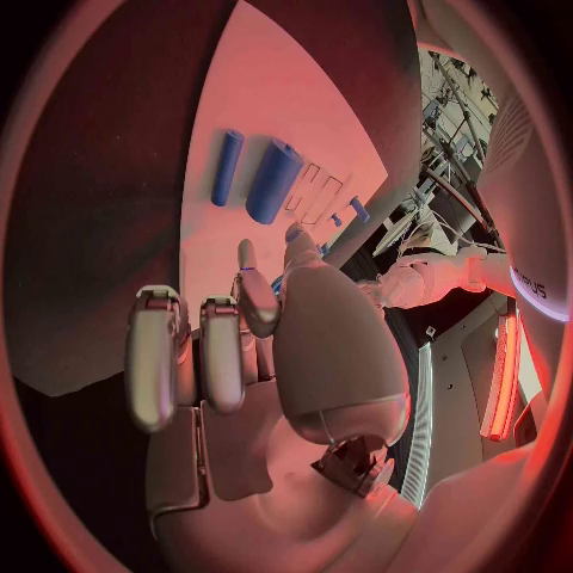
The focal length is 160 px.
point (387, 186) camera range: 0.35 meters
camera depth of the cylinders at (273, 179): 0.12 meters
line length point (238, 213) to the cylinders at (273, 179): 0.06 meters
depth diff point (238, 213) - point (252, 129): 0.06 meters
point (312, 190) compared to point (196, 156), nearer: point (196, 156)
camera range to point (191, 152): 0.09 meters
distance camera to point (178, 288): 0.19 meters
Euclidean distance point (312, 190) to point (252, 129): 0.10 meters
